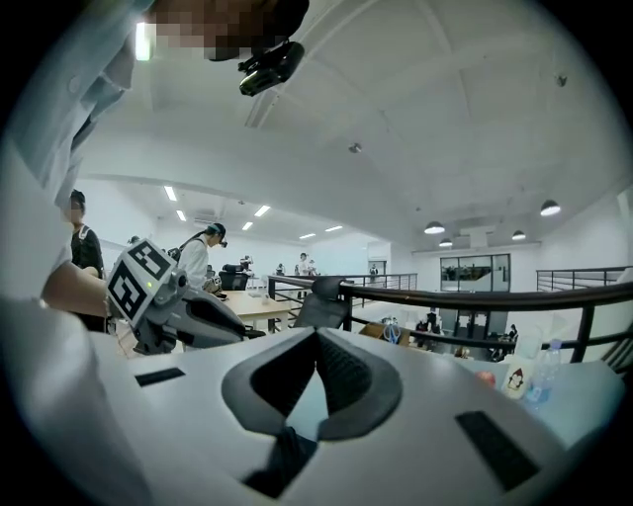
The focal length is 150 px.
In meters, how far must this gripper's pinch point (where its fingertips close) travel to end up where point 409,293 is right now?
0.82

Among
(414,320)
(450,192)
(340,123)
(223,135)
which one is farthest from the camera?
(414,320)

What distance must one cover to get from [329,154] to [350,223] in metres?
1.66

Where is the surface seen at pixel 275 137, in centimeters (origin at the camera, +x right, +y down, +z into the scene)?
(-77.8, -206.7, 223.0)

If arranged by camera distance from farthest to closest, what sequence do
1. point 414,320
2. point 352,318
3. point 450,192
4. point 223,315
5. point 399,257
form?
point 414,320, point 399,257, point 450,192, point 352,318, point 223,315

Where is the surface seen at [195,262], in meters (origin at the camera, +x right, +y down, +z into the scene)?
(-1.250, 0.095, 1.258)

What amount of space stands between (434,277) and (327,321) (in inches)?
266.13

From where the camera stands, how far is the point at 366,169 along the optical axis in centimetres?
337.6

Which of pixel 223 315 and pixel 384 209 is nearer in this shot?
pixel 223 315

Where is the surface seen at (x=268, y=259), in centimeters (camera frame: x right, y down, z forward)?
(-206.4, 26.4, 592.9)

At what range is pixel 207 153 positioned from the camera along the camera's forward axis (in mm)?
1612

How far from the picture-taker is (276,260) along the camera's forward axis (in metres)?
6.02

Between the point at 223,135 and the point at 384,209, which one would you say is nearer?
the point at 223,135

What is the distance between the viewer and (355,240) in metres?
5.87

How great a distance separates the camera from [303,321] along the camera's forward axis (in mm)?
1082

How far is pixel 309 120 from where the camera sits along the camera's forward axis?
208.3 cm

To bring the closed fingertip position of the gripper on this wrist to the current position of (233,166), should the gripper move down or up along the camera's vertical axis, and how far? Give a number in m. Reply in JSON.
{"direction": "up", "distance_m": 1.348}

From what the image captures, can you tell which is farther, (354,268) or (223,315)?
(354,268)

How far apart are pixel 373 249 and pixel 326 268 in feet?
6.63

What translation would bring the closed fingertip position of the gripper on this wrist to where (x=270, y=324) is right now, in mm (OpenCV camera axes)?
(-768, 1097, 2090)

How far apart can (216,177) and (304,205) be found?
5.015ft

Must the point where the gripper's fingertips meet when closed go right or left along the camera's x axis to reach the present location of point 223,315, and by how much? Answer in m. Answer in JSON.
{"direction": "left", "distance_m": 0.147}

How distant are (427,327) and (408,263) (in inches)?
142.10

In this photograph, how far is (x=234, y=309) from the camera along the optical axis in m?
1.20

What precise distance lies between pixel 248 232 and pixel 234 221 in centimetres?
69.9

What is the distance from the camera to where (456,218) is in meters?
4.95

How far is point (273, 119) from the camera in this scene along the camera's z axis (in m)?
1.99
